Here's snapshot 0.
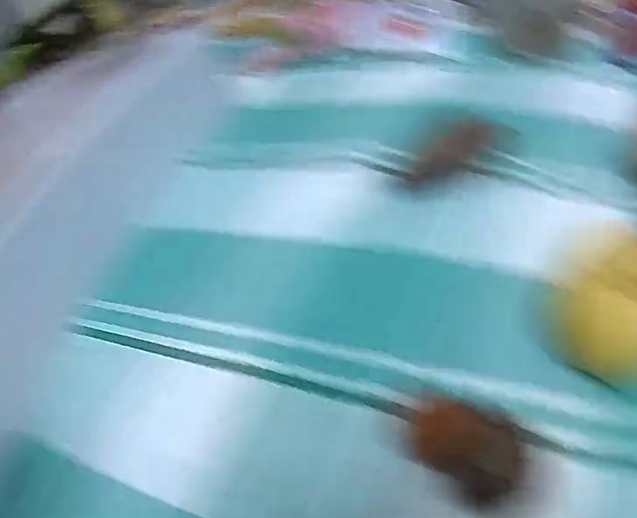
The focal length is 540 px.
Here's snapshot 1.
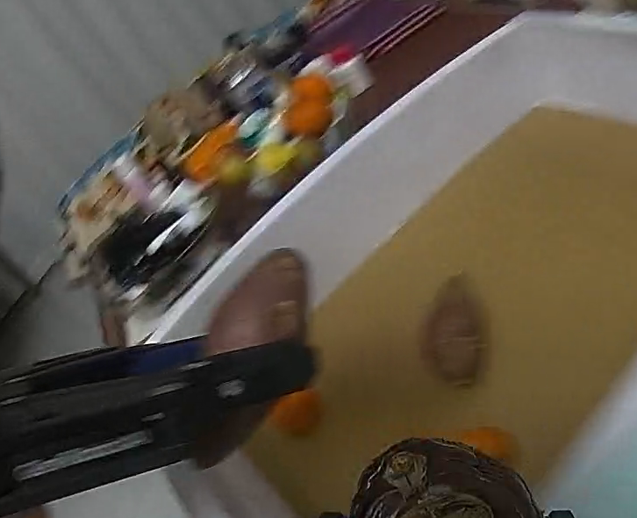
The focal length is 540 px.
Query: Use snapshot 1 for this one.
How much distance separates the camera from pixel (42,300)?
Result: Approximately 265.6 centimeters.
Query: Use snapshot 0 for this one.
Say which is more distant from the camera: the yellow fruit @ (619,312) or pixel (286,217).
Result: Pixel (286,217) lies farther out.
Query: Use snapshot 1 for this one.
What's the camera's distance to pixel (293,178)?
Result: I'd say 76.9 centimeters.
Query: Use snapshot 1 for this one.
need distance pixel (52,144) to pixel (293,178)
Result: The distance is about 232.1 centimeters.
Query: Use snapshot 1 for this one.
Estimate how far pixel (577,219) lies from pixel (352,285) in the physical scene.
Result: I'd say 18.9 centimeters.
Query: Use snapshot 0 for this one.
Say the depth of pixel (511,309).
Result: It's about 25.4 centimeters away.
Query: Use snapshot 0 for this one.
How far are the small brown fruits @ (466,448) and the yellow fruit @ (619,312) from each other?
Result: It comes to 8.4 centimeters.
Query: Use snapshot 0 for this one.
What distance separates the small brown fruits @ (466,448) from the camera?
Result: Somewhere near 17.4 centimeters.
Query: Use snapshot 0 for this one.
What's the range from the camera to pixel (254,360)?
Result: Around 27.6 centimeters.
